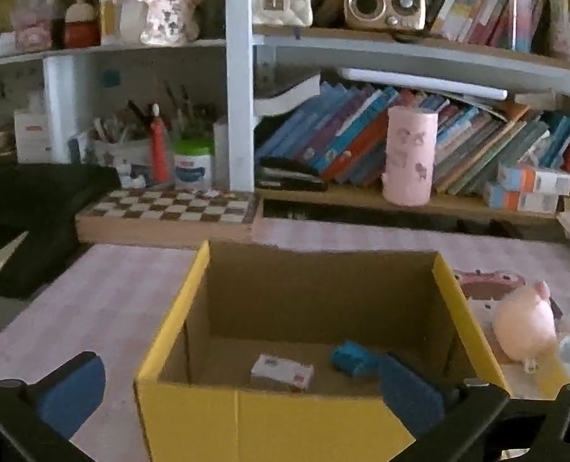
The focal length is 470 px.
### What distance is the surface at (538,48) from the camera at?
Around 75.1 cm.

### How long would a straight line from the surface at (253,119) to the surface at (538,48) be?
approx 55.8 cm

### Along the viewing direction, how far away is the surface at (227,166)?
The camera is 87.9 cm from the surface at (227,166).

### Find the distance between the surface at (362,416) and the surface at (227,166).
approx 67.5 cm

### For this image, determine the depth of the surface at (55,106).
Close to 88.6 cm.

